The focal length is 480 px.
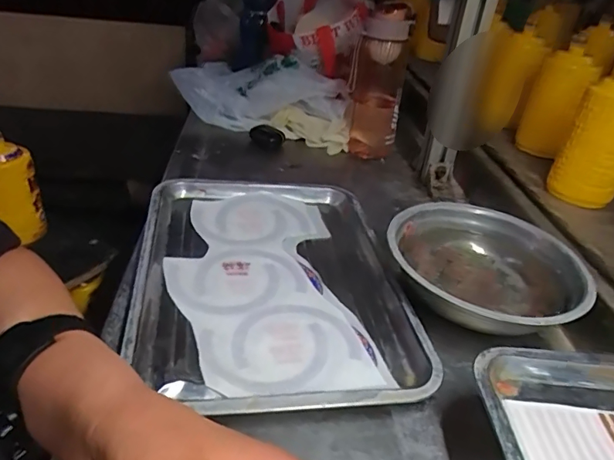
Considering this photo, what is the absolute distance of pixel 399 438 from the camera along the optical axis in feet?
1.184

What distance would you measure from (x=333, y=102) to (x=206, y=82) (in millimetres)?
227

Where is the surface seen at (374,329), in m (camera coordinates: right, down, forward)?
(0.064, 0.095, 0.452)

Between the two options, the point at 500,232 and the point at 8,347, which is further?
the point at 500,232

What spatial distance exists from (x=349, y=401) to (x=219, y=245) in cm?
23.7

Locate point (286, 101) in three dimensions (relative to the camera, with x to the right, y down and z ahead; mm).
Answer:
(-34, -217, 807)

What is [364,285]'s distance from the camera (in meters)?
0.506

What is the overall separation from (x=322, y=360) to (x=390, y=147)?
1.568ft

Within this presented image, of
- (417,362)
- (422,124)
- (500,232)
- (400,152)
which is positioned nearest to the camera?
(417,362)

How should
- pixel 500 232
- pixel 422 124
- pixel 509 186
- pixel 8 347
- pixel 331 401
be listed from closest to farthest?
pixel 8 347 → pixel 331 401 → pixel 500 232 → pixel 509 186 → pixel 422 124

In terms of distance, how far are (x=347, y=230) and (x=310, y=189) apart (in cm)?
9.3

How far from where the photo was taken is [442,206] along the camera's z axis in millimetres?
591

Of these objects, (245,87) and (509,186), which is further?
(245,87)

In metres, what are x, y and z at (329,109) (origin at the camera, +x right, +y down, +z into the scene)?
(0.037, -0.201, 0.801)

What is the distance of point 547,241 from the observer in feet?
1.786

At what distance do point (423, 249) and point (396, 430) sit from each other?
231 millimetres

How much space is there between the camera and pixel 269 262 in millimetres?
517

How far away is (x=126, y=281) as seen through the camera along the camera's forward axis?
17.95 inches

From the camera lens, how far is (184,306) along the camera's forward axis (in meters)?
0.440

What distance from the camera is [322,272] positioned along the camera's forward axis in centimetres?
50.8

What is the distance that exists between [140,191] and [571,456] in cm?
156.6

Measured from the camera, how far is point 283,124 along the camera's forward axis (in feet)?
2.640
